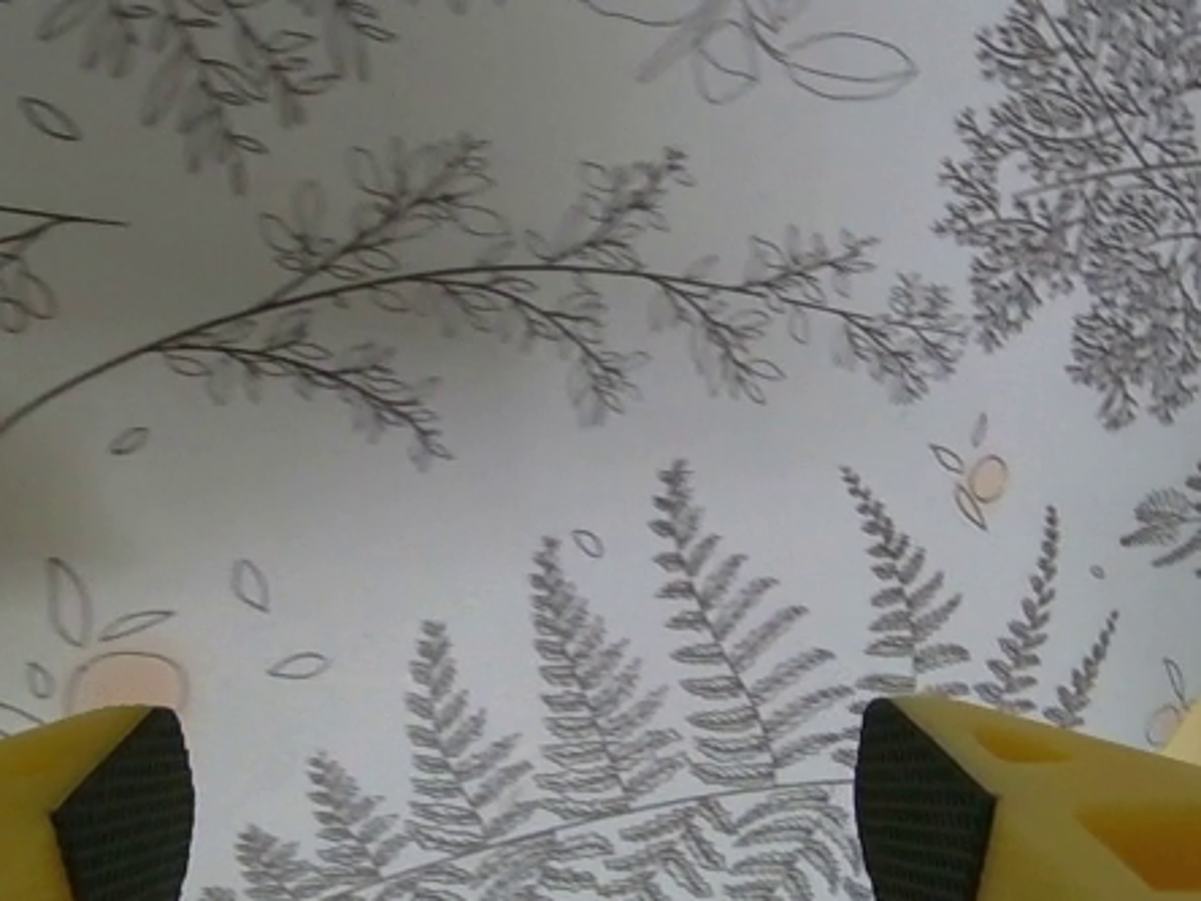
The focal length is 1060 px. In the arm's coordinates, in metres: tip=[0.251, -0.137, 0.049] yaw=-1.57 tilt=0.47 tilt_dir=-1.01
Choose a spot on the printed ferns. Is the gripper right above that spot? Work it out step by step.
Printed ferns: pixel (710, 691)
Where the gripper would land: (395, 589)
Gap right in the image ~ 0.046 m
Gap up in the image ~ -0.024 m
Image right, in the arm's axes = (cos(yaw), sin(yaw)) = (cos(-1.57), sin(-1.57)) = (0.001, -1.000)
Image up, in the arm's axes = (-sin(yaw), cos(yaw)) = (1.000, 0.001)
Move = gap right * image right + gap up * image up = 0.046 * (0.001, -1.000) + (-0.024) * (1.000, 0.001) = (-0.024, -0.046) m
Goal = tip + move = (0.251, -0.137) + (-0.024, -0.046) = (0.227, -0.183) m
Distance to move = sqrt((-0.024)**2 + (-0.046)**2) = 0.052 m
Lined up (within 0.02 m)? 0.052 >= 0.02, so no
